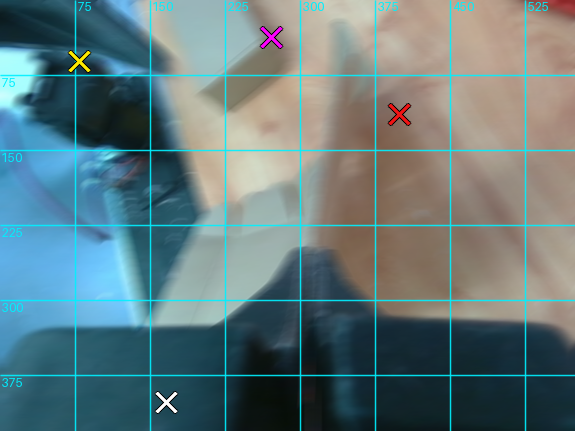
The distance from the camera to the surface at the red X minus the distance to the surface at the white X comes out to 34.0 centimeters.
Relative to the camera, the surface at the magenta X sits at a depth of 47.0 centimeters.
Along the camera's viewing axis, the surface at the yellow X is 39.8 centimeters out.
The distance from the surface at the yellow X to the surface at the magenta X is 21.3 centimeters.
